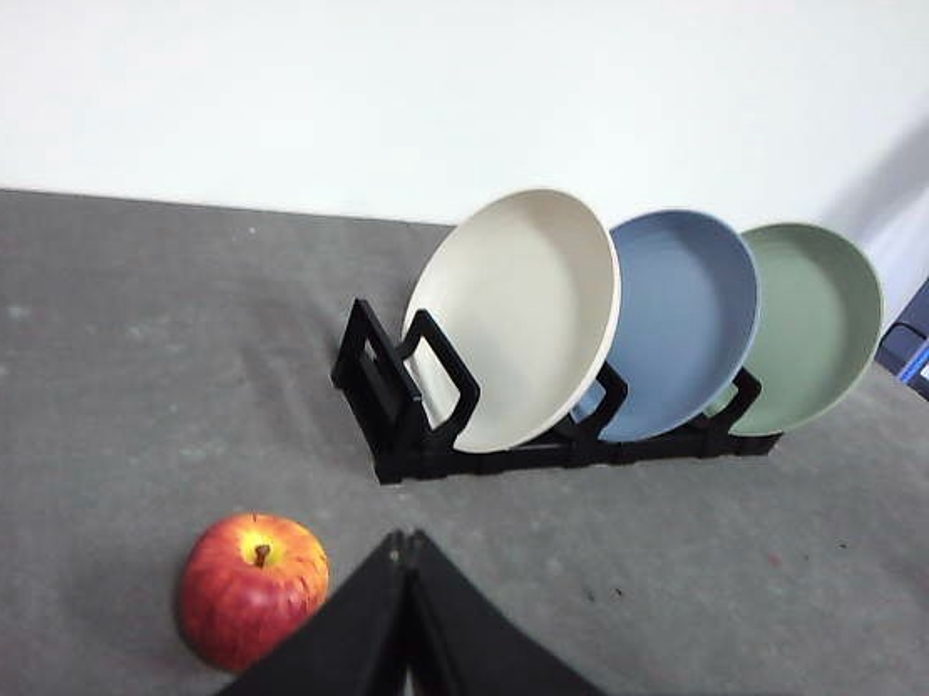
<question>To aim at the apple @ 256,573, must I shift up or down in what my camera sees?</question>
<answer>down</answer>
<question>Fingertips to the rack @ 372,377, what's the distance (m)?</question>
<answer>0.424</answer>
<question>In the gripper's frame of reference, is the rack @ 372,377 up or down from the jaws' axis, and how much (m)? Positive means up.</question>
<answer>-0.105</answer>
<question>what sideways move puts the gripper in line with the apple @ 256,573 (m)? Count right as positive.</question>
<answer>-0.070</answer>
